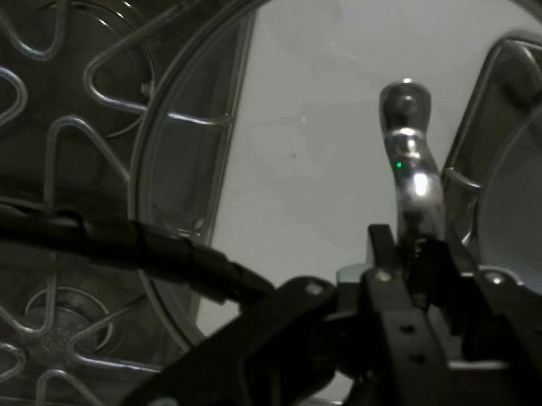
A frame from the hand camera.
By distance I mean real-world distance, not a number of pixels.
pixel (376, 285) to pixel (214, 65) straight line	26.8 centimeters
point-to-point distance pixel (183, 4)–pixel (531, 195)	26.5 centimeters
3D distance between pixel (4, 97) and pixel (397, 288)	33.7 centimeters
